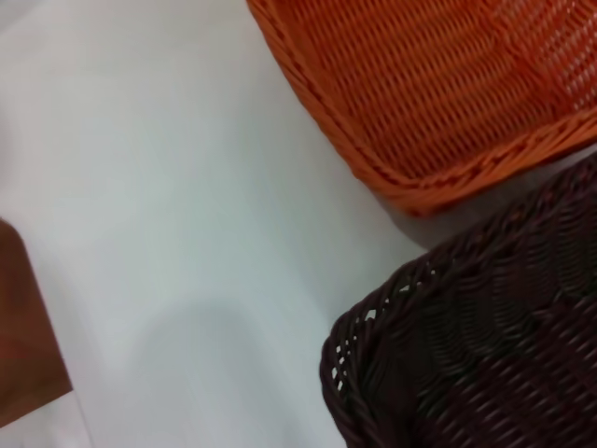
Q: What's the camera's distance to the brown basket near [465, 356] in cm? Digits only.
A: 30.3
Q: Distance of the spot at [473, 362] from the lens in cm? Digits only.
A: 30.7
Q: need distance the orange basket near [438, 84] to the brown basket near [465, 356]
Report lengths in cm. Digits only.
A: 19.6
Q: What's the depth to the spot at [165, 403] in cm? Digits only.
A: 33.2
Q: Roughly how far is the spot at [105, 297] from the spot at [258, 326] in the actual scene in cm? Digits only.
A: 10.1
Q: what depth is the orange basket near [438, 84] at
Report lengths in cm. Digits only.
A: 40.2
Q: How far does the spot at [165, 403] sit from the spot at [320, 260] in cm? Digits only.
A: 12.5
